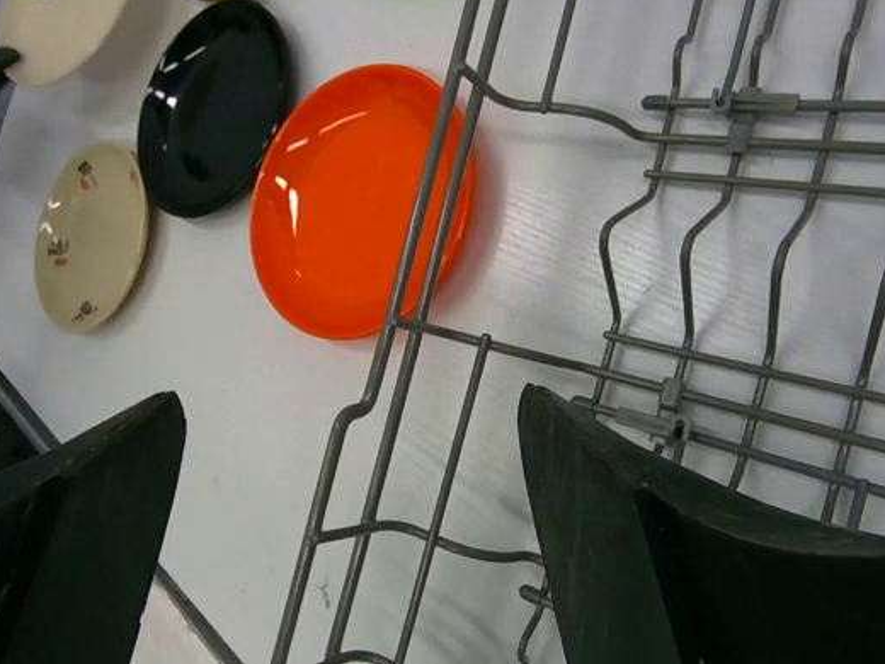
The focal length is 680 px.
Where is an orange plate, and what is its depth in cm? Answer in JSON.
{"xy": [334, 194], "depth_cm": 38.4}
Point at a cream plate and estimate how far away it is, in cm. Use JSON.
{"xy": [92, 228], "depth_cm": 53.4}
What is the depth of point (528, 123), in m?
0.321
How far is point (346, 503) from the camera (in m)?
0.360
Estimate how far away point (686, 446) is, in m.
0.259
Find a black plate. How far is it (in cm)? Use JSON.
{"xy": [213, 109], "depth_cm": 45.8}
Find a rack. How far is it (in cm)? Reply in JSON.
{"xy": [739, 123], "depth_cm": 26.2}
